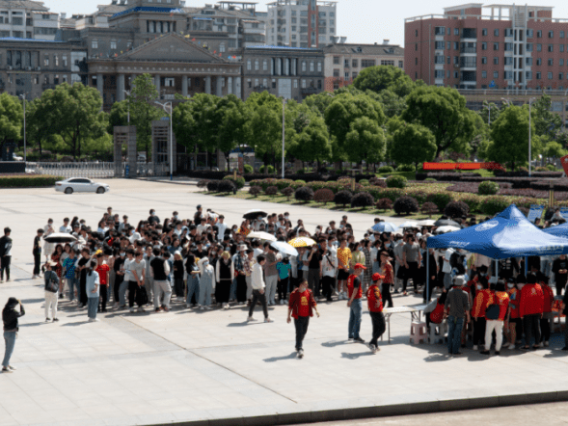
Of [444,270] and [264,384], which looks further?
[444,270]

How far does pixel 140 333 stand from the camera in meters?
19.5

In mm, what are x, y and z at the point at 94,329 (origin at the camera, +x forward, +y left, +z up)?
(19958, 3957, -2421)

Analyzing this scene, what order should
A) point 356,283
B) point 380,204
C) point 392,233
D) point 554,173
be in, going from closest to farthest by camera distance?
point 356,283 < point 392,233 < point 380,204 < point 554,173

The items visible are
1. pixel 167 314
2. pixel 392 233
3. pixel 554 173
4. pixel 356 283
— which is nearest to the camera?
pixel 356 283

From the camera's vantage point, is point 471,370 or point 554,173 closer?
point 471,370

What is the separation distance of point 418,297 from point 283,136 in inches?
2147

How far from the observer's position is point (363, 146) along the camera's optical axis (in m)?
77.0

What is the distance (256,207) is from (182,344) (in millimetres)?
35938

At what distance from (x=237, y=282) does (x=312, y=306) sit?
623cm

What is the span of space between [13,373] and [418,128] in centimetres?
6252

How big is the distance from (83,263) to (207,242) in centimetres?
368

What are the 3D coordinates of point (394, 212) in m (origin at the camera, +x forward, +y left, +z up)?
(48.52, -5.62, 0.02)

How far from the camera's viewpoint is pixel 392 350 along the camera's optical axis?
18.1m

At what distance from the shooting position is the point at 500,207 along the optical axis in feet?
143

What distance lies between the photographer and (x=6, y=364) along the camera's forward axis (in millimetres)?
16113

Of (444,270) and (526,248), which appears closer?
(526,248)

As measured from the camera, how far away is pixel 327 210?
169ft

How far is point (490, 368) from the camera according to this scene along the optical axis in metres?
16.7

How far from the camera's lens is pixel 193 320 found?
68.9ft

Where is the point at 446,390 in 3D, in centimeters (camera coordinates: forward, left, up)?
(1499, -253, -278)

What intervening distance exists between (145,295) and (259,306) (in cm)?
282

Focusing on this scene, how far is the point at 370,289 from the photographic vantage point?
58.2 feet
